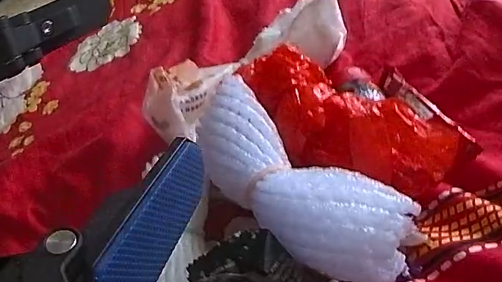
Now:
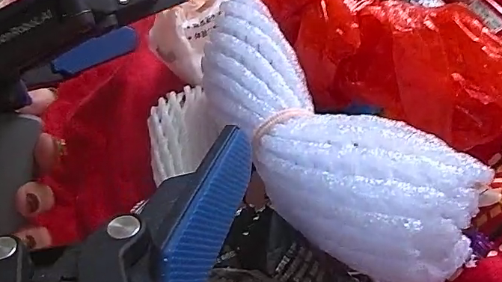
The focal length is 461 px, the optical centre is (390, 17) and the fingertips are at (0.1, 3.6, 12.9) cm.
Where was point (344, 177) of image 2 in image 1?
[322, 203]
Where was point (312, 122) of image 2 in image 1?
[294, 172]
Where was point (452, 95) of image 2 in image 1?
[391, 163]
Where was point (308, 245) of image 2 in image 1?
[291, 256]
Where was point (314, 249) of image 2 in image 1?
[295, 259]
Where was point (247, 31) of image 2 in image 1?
[240, 108]
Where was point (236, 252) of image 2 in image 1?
[237, 261]
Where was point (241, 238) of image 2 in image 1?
[241, 251]
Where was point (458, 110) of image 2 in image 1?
[395, 173]
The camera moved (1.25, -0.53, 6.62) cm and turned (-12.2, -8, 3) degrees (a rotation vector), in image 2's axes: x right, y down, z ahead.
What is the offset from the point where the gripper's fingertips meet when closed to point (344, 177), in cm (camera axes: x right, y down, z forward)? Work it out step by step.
Match in image 1: (322, 203)
Lens distortion: too large to triangulate
Depth by eye: about 11.4 cm
Right of the camera: about -1.2 cm
Down from the camera: about 4.2 cm
From the fingertips = (right, down, depth) - fingertips = (-1.2, 4.2, 11.4) - (0.1, 3.6, 12.9) = (-1.3, 0.6, -1.5) cm
Between the fingers? yes
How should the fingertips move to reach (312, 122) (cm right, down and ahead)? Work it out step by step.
Match in image 1: (294, 172)
Lens distortion: too large to triangulate
Depth by eye: about 13.7 cm
Right of the camera = (x - centre x) * depth / focal length = (312 - 390) * 13.7 / 461 = -2.3 cm
Down from the camera = (y - centre y) * depth / focal length = (122 - 17) * 13.7 / 461 = 3.1 cm
From the fingertips = (right, down, depth) - fingertips = (-2.3, 3.1, 13.7) - (0.1, 3.6, 12.9) = (-2.4, -0.5, 0.8) cm
Between the fingers? maybe
